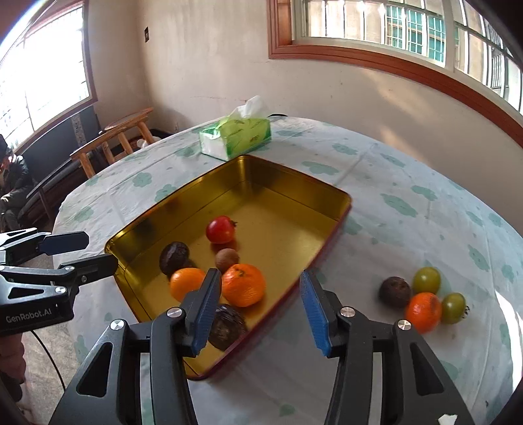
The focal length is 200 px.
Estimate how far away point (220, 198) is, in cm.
29.2
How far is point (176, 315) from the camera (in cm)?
7.3
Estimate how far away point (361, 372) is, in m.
0.043
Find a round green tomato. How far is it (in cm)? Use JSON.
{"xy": [427, 279], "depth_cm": 14.8}
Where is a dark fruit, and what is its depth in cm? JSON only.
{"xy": [395, 293], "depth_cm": 15.5}
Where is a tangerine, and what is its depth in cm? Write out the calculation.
Position in the image: (244, 283)
Endpoints: (244, 263), (244, 307)
Size in pixels = 307 − 263 = 44 px
Real size ≈ 3.8 cm
Depth = focal length × real size ÷ size in pixels = 200 × 3.8 ÷ 44 = 17.3 cm
